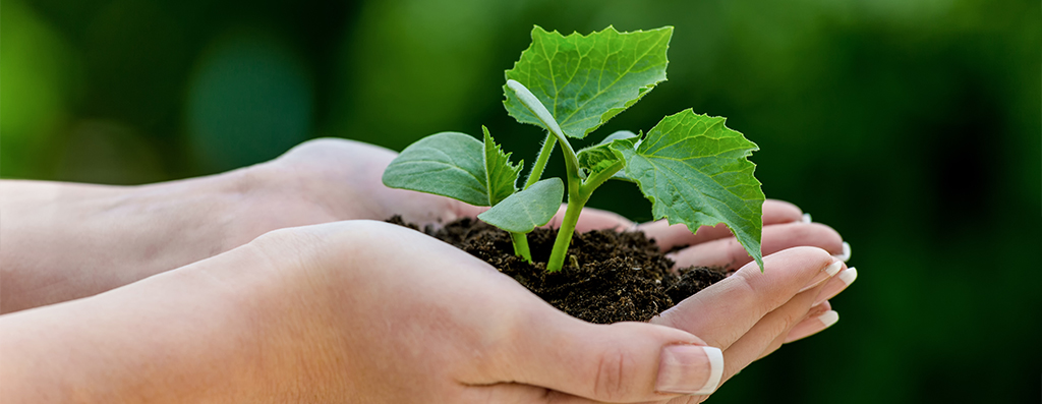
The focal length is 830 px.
Q1. Which of the green leaf at <587, 74> or pixel <349, 339> is the shorter distance from the camera?
A1. pixel <349, 339>

Q2. Which of pixel <501, 304> or pixel <762, 294> is the shorter distance from the camera?
A2. pixel <501, 304>

Q3. How far away does the seedling sit from the point where this was shot, in metres? Digits only.
A3. 0.229

